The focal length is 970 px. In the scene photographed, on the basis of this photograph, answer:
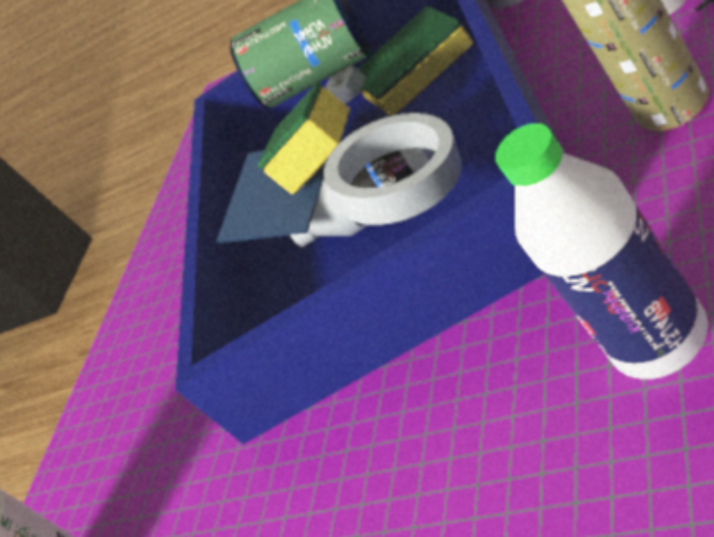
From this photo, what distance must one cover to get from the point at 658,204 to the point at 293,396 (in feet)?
0.921

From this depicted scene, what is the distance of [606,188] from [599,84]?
11.13 inches

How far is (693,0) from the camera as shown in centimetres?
73.2

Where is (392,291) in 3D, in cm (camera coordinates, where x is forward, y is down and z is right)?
(64.2, 1.5, 2.3)

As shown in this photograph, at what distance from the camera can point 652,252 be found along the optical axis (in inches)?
19.75

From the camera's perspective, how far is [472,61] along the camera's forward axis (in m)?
0.858

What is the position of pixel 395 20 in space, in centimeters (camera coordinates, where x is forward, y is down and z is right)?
(93.5, -24.3, 3.8)

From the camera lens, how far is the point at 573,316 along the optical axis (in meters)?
0.610

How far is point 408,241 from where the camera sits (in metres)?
0.627

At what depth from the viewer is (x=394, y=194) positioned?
0.655 metres

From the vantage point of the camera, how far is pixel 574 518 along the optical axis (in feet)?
1.721

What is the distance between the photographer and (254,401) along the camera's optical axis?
693 mm

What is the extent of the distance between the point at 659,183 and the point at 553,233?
189 mm

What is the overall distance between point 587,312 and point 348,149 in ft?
0.855

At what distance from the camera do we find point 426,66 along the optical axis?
2.837ft

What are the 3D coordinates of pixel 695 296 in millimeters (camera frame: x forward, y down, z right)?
(546, 16, 189)
